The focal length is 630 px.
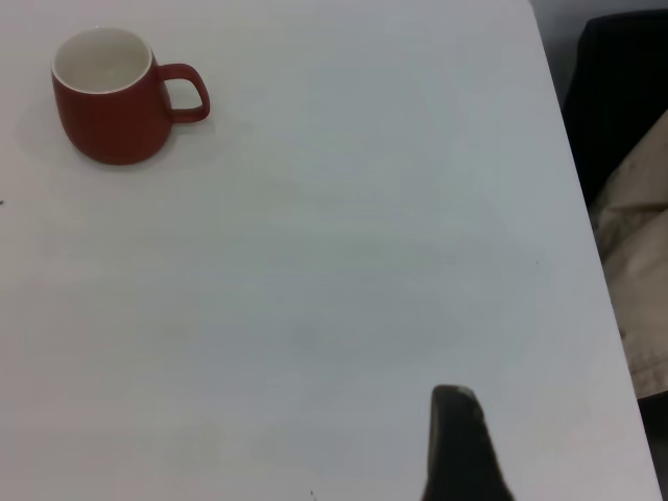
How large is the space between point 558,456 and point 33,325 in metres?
0.401

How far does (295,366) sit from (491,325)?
0.161 meters

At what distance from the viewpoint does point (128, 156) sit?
0.554 metres

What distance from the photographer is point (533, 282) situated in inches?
21.01

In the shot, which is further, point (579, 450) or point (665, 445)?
point (665, 445)

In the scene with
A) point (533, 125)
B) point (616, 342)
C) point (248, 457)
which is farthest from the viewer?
point (533, 125)

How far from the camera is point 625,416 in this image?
1.582 ft

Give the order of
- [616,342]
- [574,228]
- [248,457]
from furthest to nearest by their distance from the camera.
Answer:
[574,228], [616,342], [248,457]

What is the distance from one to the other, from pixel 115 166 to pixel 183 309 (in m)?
0.154

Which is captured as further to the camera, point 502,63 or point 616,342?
point 502,63

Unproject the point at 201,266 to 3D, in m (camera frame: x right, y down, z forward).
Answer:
(-0.103, 0.009, 0.519)

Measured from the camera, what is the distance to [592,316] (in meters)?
0.522

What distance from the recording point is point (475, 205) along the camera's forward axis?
0.569 meters

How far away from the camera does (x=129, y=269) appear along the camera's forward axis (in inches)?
20.20

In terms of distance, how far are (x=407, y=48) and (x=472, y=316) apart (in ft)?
0.994

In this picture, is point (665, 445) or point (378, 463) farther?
point (665, 445)

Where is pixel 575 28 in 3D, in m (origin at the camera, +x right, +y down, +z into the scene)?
(0.309, -0.284, 0.801)

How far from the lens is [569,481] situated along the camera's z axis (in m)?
0.456

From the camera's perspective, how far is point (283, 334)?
0.495 m

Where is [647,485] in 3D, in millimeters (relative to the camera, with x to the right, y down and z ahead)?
(229, 165, 458)

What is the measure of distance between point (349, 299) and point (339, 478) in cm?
13.9

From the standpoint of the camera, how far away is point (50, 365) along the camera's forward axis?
470mm

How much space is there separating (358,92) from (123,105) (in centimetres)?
22.9
